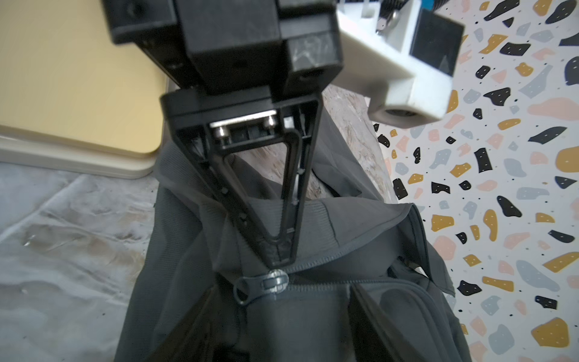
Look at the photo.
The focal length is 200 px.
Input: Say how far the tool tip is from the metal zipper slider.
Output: About 0.009m.
